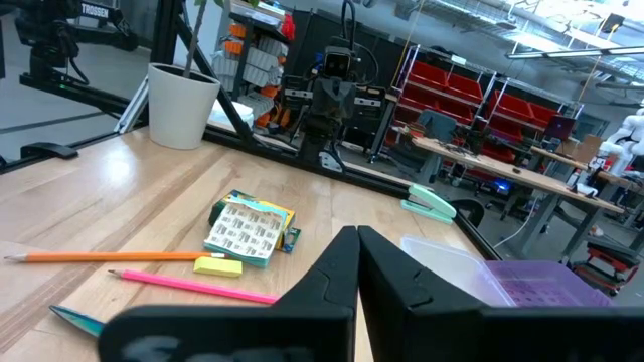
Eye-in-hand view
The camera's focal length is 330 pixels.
the depth at the spot at 624,99?
A: 4.6 m
B: 2.2 m
C: 9.6 m
D: 20.3 m
Answer:
A
How far are the spot at 485,28 and the spot at 188,54 from each other?
A: 9.6 m
B: 31.8 m
C: 17.5 m
D: 5.3 m
Answer:
D
What's the as-the-crow-flies distance from the spot at 624,99 to the spot at 148,211?
A: 6.2 m
B: 10.3 m
Answer:
A
In terms of distance to the camera, which is greater: the spot at 188,54 or the spot at 560,161?
A: the spot at 188,54
B: the spot at 560,161
Answer:
B
What's the distance to the spot at 625,73 from the camera position?
A: 6.9 m
B: 4.5 m
Answer:
B
What distance separates the spot at 625,73 from the spot at 560,161?
A: 2.6 m
B: 1.2 m
Answer:
A
Looking at this photo, is the spot at 148,211 farther from the camera than the spot at 485,28?
A: Yes
B: No
Answer:
B
For this image, determine the depth of the spot at 597,211.
A: 1.7 m
B: 4.2 m
C: 2.7 m
D: 1.1 m
Answer:
C
